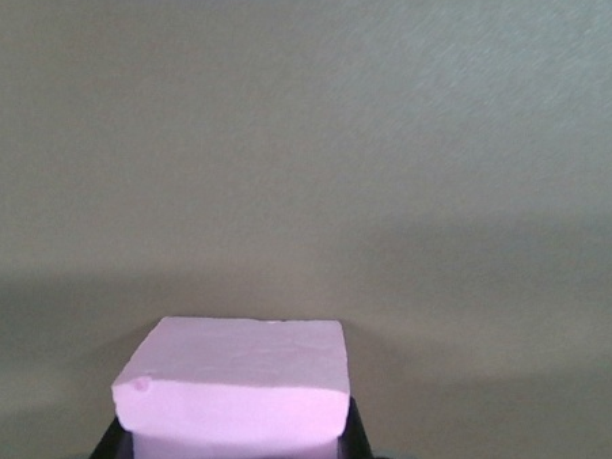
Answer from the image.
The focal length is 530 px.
> What distance is there between pixel 106,448 and the pink block located at 235,406?
3.3 centimeters.
> Please report the distance between the lens and the pink block located at 235,406.
12.5 centimeters.
> Depth to pixel 611,101, please.
18.8 centimeters.
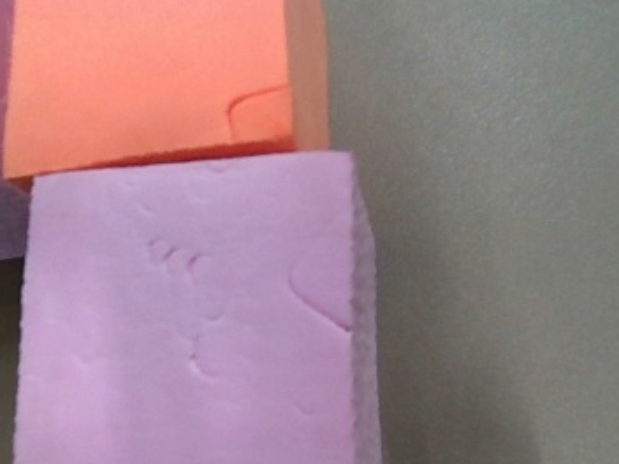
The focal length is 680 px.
> What distance is there between pixel 113,405 and pixel 565,220?
11.8 centimeters.
> Please report the distance between the lens and pixel 345,413.
10.8 centimeters.
> Depth to pixel 512,245, please.
17.3 centimeters.
